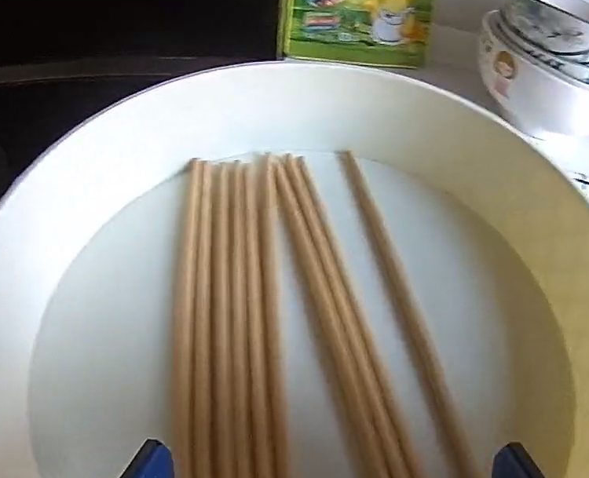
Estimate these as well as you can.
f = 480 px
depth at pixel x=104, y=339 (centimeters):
20
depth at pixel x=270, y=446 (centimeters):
18
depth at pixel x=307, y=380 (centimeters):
20
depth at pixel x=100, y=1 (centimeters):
34
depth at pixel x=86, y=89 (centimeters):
38
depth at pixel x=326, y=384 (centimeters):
20
